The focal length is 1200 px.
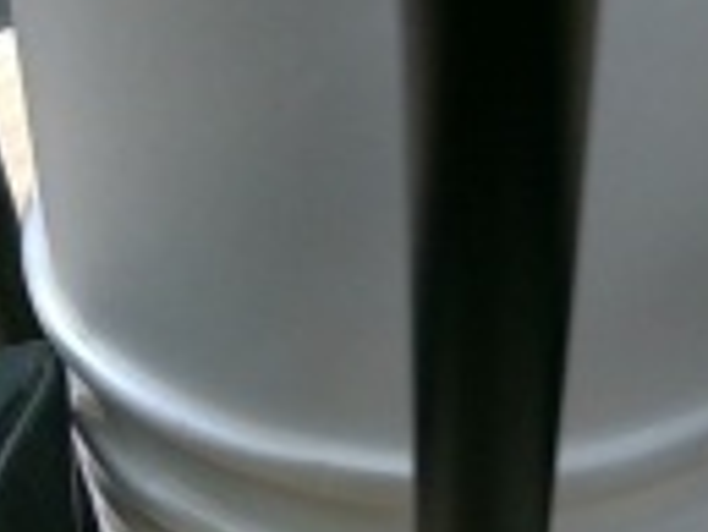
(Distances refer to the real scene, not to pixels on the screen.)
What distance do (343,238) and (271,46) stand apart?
0.011m

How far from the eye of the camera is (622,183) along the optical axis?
2.44 inches

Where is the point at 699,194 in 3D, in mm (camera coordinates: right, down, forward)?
(19, -4, 64)

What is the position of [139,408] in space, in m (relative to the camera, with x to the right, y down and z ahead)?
(-0.014, 0.009, 0.077)

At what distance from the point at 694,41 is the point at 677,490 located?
29 mm

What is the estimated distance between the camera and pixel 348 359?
6.8 cm

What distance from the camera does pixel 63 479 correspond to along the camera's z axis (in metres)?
0.089

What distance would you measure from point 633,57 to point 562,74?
0.022 meters

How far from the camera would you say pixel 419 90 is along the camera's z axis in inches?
1.59

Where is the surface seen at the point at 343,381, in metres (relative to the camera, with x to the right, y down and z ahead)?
(-0.001, 0.007, 0.069)

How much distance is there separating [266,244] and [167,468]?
0.021 metres

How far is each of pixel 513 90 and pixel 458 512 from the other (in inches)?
0.80

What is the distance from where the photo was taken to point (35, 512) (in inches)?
3.29

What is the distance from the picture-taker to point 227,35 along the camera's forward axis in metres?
0.060

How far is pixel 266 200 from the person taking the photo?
0.064 meters

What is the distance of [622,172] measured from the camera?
6.2cm

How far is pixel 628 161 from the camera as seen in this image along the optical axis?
61 millimetres
